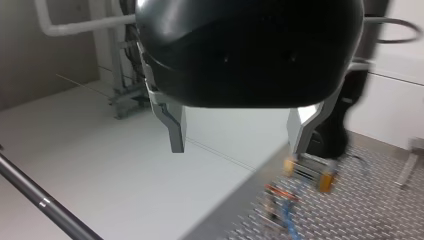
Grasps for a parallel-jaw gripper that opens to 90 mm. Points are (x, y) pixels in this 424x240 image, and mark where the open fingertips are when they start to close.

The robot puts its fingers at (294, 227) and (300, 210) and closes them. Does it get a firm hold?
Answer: No

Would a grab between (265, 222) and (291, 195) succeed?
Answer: Yes

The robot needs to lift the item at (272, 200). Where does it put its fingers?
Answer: [[255, 197], [301, 219]]

